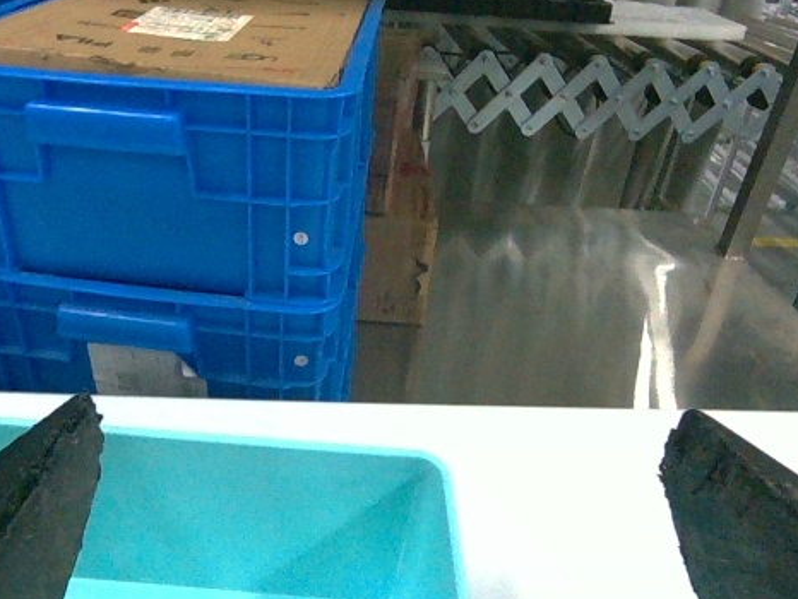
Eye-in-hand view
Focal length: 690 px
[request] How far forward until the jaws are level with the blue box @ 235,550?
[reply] About 149 millimeters along the axis.
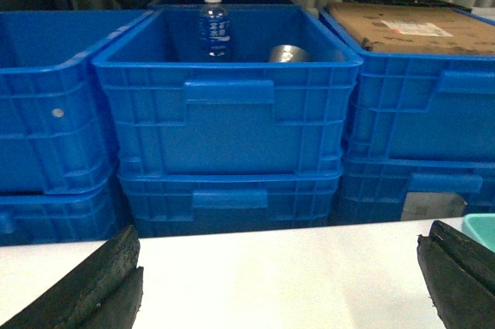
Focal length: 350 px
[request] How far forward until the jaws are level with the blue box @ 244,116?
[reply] About 317 millimeters along the axis.
